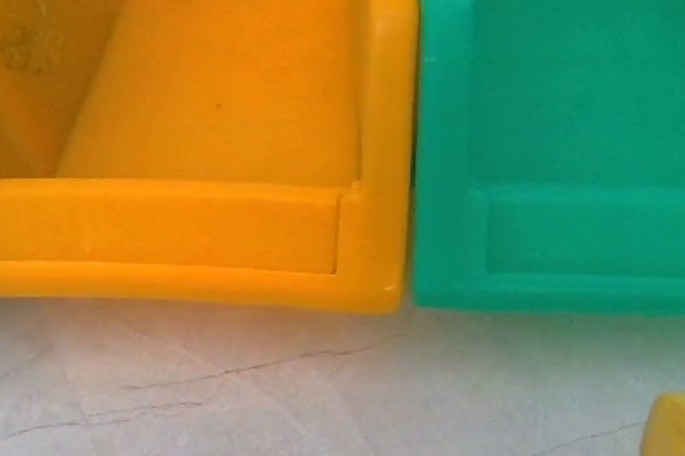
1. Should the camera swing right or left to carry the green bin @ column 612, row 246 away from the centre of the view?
Left
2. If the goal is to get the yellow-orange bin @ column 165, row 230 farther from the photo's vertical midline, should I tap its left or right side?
Right
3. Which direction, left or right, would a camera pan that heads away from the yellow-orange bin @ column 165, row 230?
Right
